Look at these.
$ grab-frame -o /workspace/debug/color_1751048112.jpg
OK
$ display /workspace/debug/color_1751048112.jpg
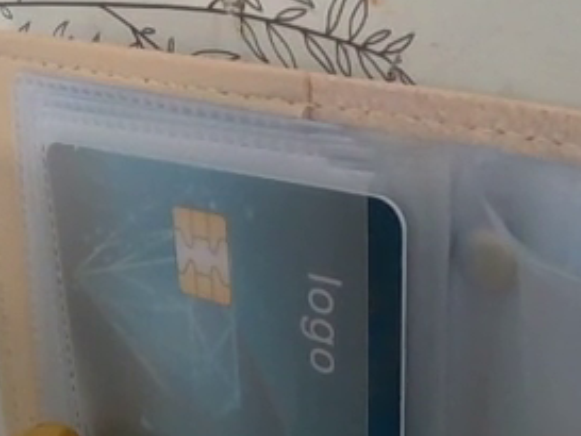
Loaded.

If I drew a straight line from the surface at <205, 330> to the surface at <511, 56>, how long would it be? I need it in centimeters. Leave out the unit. 5.5
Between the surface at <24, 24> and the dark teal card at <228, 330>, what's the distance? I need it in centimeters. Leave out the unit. 5.9
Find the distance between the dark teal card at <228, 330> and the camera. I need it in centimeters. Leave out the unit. 11.0
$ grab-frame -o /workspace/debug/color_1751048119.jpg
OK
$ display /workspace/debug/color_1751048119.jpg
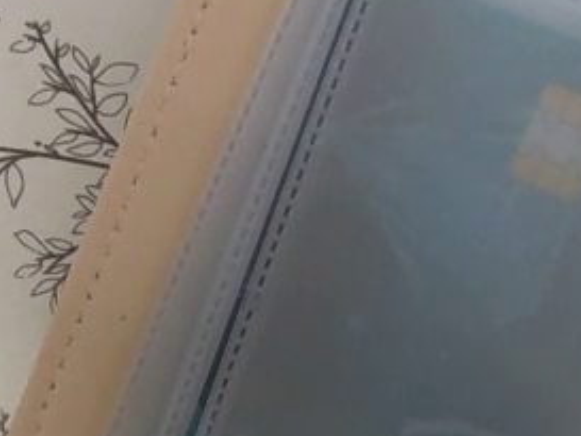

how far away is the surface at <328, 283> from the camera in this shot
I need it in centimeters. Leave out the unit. 9.9
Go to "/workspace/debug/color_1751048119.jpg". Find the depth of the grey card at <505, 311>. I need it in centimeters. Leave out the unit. 9.7
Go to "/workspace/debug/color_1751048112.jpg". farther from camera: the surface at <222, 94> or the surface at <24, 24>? surface at <24, 24>
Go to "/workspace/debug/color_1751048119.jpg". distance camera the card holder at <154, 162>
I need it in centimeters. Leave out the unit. 10.2
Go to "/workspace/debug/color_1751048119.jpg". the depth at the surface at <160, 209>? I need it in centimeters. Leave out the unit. 10.3
